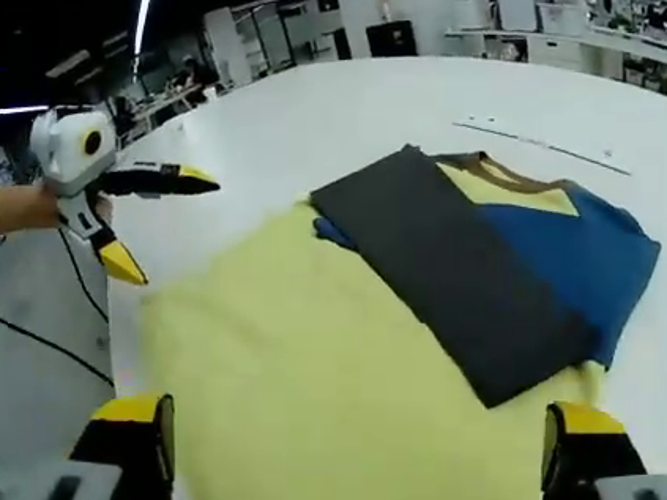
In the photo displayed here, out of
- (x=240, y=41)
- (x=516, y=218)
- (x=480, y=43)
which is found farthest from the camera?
(x=240, y=41)

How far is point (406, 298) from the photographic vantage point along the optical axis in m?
0.238

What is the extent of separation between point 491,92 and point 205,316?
2.145 feet

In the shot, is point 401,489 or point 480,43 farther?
point 480,43

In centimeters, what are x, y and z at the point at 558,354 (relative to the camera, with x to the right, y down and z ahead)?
(13.5, 6.4, 16.1)

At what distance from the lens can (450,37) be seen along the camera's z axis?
7.587ft

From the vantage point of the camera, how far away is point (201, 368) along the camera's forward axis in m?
0.242

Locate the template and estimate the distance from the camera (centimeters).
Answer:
[453,261], 24.9 centimeters

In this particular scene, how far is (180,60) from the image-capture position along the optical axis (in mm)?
4663

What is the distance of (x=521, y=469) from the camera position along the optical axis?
0.124 metres

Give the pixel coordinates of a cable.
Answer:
(13,327)

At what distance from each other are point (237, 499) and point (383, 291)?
0.594ft

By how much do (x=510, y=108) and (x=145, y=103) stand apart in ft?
19.356

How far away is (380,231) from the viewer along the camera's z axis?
29.8 centimetres

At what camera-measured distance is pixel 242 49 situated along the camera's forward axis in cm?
496.1

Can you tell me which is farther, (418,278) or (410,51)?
(410,51)

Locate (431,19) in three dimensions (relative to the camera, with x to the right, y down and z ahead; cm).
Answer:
(81.4, -199.4, 228.7)

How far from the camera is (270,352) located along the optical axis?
0.235m

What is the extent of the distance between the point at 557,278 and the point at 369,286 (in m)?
0.145
